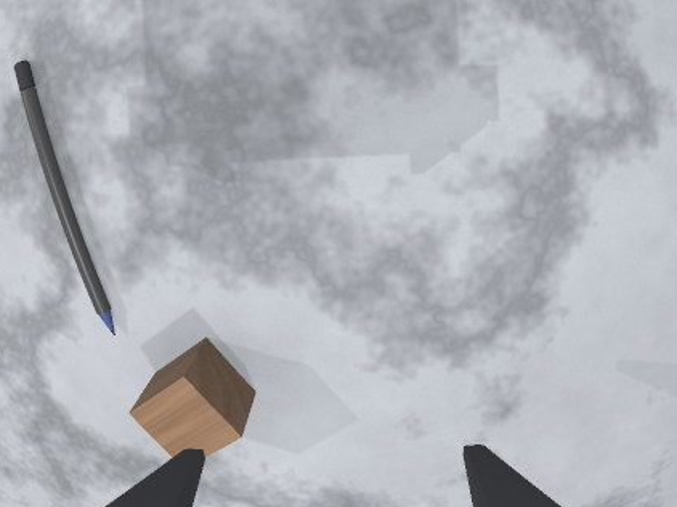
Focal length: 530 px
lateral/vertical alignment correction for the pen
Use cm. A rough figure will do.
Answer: Left: 12 centimetres; up: 4 centimetres.
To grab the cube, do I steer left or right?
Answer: Left.
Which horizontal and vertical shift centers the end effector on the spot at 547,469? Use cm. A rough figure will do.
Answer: Right: 11 centimetres; down: 11 centimetres.
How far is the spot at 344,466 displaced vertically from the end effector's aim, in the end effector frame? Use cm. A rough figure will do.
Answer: Down: 10 centimetres.
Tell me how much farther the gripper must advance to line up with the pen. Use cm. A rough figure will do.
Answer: Approximately 10 centimetres.
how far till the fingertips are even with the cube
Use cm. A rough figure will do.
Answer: Approximately 7 centimetres.
